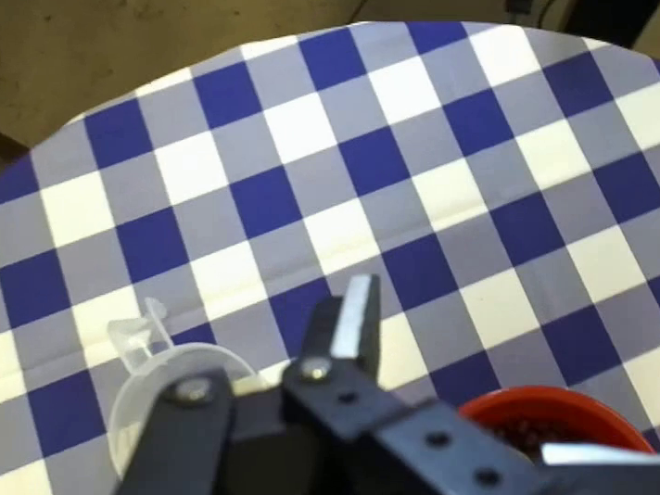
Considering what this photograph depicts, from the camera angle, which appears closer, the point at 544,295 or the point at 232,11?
the point at 544,295

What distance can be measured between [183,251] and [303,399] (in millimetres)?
386

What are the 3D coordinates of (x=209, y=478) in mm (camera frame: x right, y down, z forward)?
(-16, 31, 96)

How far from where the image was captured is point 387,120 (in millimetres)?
487

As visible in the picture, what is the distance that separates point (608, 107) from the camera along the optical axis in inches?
18.45

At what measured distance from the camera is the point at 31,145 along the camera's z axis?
1397 millimetres

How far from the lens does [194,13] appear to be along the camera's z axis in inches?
55.83

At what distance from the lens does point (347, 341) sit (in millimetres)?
129

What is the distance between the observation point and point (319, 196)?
481mm

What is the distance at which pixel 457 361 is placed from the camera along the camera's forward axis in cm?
44.3

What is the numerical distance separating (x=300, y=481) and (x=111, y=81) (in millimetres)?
1404

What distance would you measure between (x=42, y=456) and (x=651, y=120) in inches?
18.41

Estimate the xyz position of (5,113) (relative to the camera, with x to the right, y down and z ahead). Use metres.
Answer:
(-0.619, -0.262, 1.421)

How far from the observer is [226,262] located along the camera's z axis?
1.574 ft

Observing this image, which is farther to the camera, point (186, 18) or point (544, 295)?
point (186, 18)

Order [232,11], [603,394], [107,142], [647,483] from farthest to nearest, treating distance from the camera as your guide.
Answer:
1. [232,11]
2. [107,142]
3. [603,394]
4. [647,483]

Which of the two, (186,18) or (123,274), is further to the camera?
(186,18)

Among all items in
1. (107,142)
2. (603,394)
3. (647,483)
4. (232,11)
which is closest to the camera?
(647,483)

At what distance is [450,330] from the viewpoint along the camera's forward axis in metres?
0.45

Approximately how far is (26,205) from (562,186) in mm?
373

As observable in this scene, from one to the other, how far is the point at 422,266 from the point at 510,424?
0.392 feet

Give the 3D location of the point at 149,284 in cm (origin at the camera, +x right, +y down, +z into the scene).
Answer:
(-11.9, 2.4, 48.4)

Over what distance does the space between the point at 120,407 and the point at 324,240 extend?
168 millimetres
